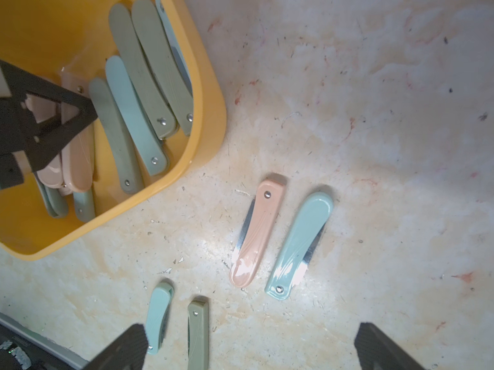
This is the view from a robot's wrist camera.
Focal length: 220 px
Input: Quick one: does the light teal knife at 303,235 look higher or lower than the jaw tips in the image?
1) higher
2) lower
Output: 1)
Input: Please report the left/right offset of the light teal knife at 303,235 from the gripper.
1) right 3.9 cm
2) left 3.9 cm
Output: 1)
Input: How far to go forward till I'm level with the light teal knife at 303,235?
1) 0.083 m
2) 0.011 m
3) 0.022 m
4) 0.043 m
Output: 1)
